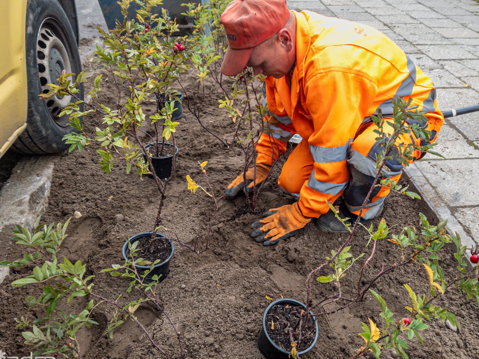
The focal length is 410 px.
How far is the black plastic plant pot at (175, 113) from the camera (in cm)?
377.1
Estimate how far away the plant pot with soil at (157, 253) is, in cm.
222.5
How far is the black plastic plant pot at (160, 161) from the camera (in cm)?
303.9
